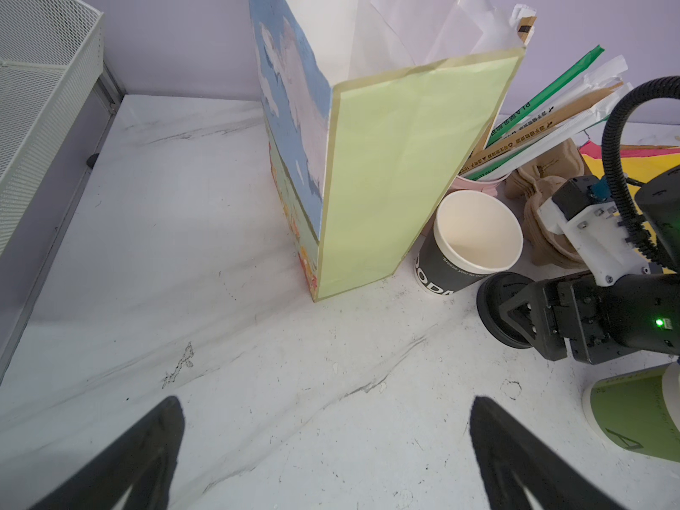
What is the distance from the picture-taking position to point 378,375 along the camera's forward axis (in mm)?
328

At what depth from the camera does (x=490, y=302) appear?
363mm

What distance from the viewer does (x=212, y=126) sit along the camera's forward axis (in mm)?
463

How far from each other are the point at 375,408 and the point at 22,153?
0.36 meters

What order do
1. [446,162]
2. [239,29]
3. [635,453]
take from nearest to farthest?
[446,162], [635,453], [239,29]

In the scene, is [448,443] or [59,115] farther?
[448,443]

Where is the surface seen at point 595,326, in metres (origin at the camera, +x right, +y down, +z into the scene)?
(0.213, 0.055, 0.248)

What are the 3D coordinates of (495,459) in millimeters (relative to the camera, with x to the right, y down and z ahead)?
(45, 55, 84)

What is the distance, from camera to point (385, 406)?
316 millimetres

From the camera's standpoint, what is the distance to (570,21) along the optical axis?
0.45 metres

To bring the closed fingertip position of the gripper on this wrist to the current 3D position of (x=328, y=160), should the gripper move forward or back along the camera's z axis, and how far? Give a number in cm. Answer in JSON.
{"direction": "forward", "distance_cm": 5.8}

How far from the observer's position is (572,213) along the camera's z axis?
26.5cm

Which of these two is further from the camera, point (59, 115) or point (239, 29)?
point (239, 29)

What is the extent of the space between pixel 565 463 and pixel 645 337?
0.23 metres

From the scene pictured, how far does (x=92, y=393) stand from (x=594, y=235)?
0.50 m

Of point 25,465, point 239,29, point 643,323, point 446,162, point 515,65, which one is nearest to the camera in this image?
point 515,65

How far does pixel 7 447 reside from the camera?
264 mm

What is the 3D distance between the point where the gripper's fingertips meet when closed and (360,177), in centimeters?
12.5

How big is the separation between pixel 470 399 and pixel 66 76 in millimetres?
477

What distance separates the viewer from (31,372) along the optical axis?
0.29 m

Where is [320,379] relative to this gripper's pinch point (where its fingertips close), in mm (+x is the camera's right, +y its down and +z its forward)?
(-19, 80, 225)

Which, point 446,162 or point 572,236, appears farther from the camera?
point 572,236

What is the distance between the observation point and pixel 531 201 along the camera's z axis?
0.39 meters

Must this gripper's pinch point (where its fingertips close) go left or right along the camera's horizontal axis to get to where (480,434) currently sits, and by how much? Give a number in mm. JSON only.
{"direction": "right", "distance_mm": 48}

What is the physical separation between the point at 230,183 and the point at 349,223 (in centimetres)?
27.4

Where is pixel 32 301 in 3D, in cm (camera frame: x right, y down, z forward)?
(-35.9, 5.1, 32.1)

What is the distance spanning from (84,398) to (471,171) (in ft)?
1.61
